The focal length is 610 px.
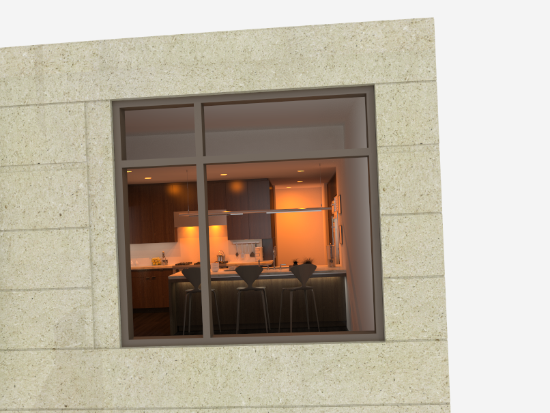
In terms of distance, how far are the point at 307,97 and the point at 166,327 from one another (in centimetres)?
591

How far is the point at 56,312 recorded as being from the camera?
17.4 feet

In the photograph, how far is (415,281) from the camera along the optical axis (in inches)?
202

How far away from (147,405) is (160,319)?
18.9 ft

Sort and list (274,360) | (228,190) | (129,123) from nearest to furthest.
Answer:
1. (274,360)
2. (129,123)
3. (228,190)

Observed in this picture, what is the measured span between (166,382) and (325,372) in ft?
4.53

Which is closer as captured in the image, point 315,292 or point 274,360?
point 274,360

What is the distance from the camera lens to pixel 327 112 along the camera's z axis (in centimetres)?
762

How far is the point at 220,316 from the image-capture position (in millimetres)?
9460

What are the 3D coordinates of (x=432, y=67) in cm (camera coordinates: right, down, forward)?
(133, -117, 519)

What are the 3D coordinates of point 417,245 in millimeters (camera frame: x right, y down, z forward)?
(1201, 329, 5140)

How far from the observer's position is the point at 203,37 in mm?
5289

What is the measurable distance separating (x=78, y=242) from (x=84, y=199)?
1.26 ft

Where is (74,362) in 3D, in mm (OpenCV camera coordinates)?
(-1784, 1381, 5285)

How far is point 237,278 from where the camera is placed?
9167 millimetres

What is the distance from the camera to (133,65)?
532cm

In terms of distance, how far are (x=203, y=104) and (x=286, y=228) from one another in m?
10.7

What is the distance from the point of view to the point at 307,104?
23.0ft

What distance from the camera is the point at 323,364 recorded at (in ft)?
16.9

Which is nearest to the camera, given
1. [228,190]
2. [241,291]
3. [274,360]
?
[274,360]

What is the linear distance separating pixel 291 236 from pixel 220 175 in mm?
5151

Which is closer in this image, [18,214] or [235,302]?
[18,214]

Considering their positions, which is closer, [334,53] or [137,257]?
[334,53]
